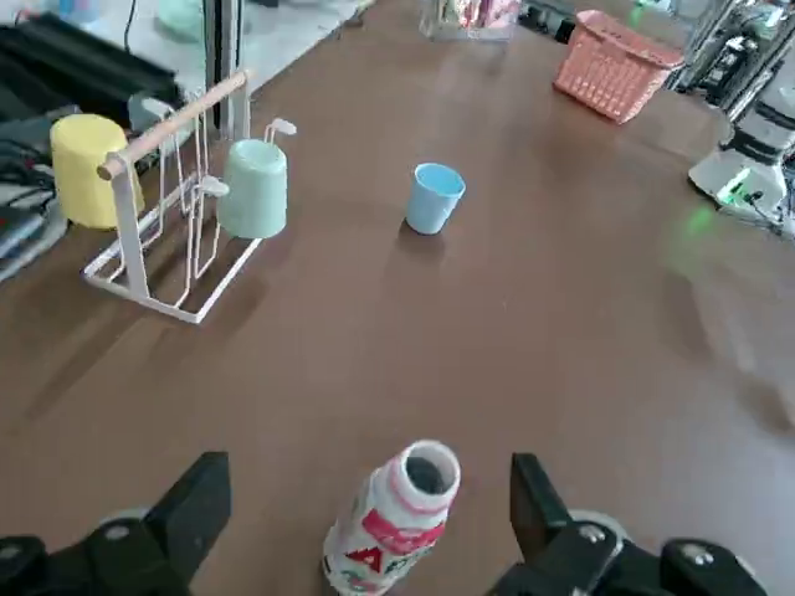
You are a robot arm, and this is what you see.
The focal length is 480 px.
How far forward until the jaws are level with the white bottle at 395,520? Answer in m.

The white bottle at 395,520 is 0.113 metres ahead.

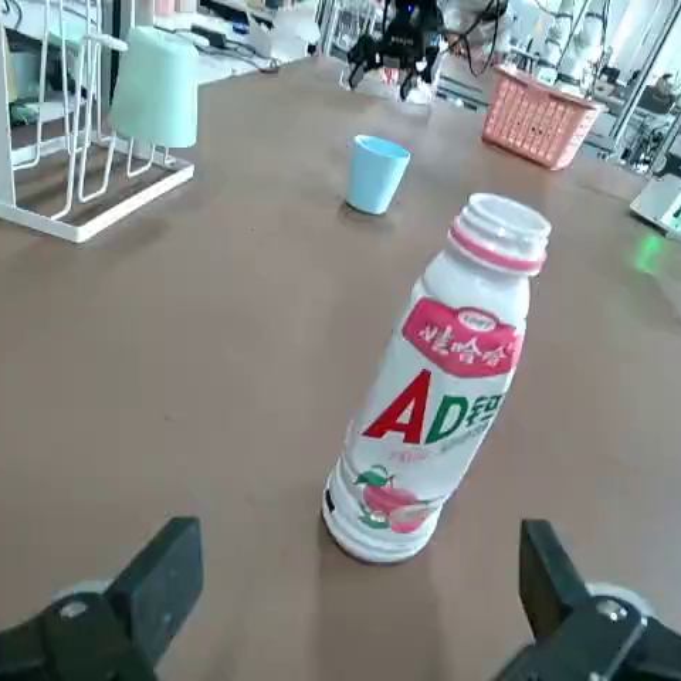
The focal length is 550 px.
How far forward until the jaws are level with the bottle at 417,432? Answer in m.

The bottle at 417,432 is 0.097 metres ahead.

